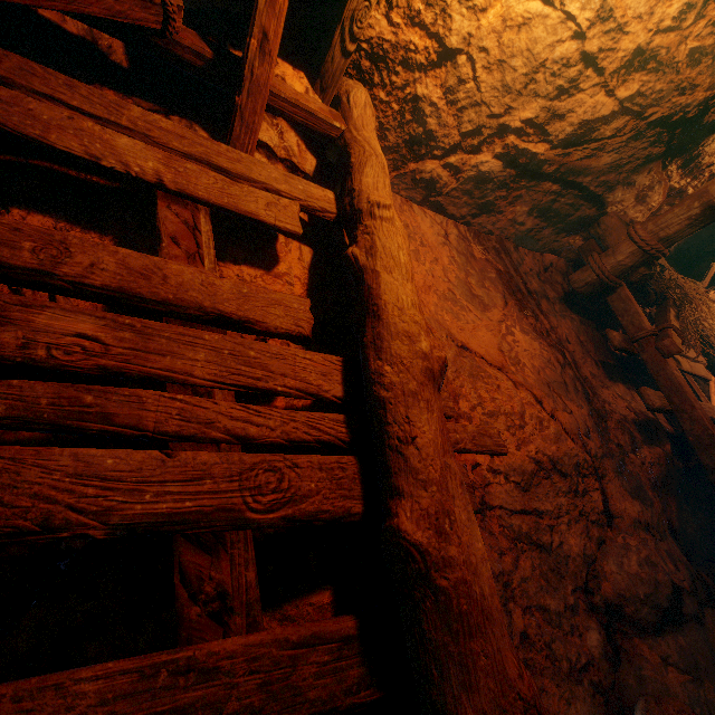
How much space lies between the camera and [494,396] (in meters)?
2.95

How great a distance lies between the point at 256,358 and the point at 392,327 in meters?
0.62

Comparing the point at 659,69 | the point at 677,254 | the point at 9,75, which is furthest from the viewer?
the point at 677,254

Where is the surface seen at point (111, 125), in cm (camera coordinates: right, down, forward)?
(-119, -112, 172)

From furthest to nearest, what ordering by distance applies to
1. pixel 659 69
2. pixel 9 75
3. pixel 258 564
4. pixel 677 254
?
pixel 677 254 → pixel 659 69 → pixel 9 75 → pixel 258 564

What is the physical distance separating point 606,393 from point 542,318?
108cm

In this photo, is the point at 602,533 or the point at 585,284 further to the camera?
the point at 585,284

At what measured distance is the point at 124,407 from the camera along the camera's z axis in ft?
3.84

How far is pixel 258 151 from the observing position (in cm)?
240

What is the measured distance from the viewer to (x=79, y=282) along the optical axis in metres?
1.28

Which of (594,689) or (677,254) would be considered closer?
(594,689)

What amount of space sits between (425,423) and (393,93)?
2869 millimetres

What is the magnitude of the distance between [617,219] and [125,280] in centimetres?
524

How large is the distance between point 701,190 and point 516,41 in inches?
93.3

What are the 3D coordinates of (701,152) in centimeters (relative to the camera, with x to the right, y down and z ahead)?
(369, -220, 384)

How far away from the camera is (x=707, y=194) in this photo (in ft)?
11.2

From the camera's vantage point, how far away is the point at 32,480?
0.97m

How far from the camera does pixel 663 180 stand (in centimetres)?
411

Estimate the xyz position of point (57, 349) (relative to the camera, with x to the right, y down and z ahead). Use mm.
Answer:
(-964, -27, 1149)

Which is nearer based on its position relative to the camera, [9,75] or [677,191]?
[9,75]

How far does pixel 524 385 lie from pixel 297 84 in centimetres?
289

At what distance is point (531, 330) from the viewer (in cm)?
388

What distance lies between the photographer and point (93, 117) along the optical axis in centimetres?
169
